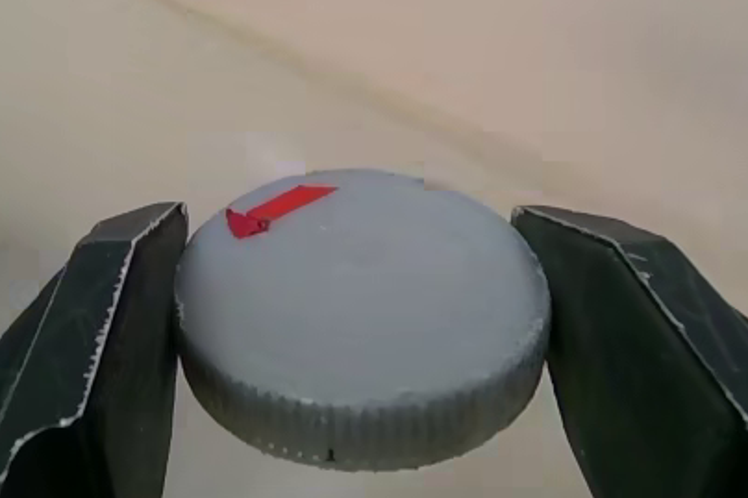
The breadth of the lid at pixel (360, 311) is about 0.042 meters.
